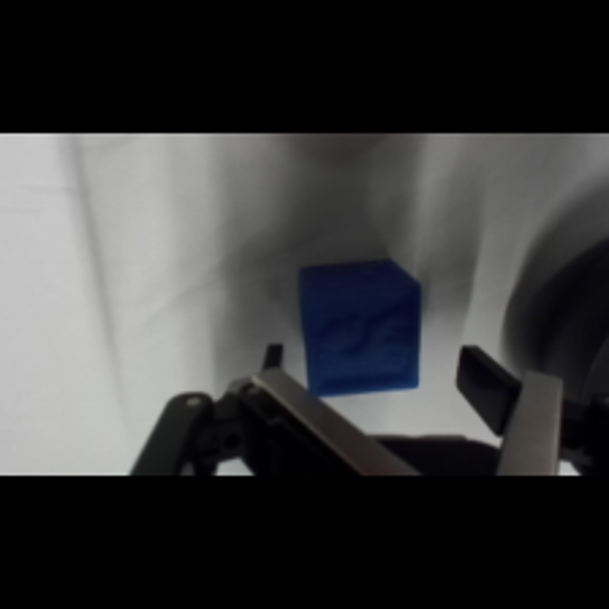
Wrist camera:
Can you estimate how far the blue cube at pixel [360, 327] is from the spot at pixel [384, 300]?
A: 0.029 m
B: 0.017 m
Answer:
B
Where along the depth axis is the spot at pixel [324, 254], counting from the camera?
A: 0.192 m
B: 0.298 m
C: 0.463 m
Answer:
A
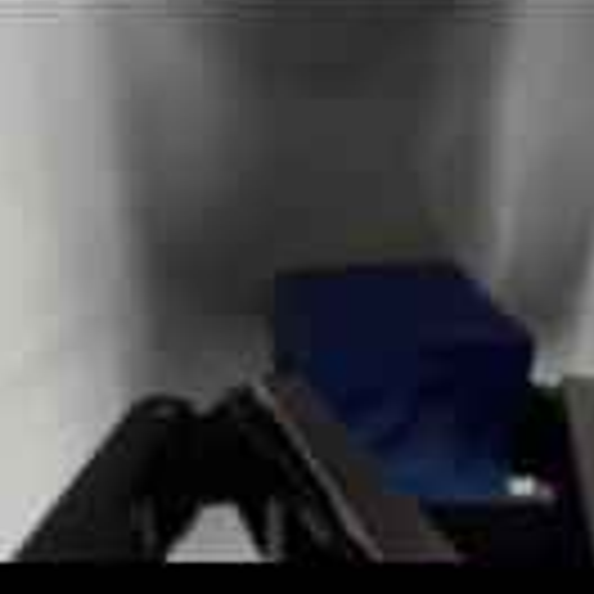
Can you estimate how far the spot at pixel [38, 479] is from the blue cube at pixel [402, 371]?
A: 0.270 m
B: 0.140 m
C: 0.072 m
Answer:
B
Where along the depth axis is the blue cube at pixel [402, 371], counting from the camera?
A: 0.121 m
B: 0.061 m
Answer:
A
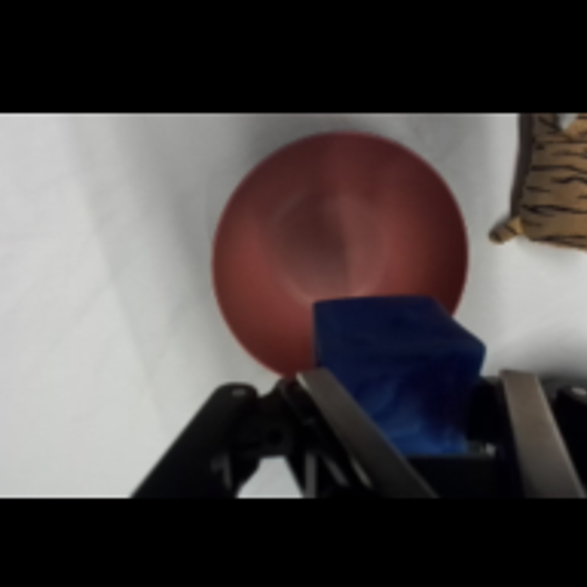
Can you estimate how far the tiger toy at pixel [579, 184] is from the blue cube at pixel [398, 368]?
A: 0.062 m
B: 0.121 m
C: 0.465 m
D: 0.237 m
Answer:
D
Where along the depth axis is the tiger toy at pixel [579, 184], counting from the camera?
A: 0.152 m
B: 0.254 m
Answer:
B
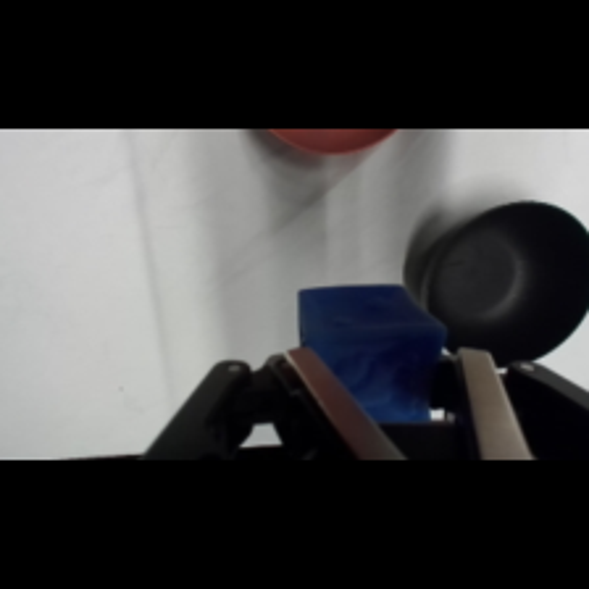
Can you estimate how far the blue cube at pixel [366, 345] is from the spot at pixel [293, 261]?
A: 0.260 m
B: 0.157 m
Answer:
A
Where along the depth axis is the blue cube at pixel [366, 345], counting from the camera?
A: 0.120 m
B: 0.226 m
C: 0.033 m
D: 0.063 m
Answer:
A
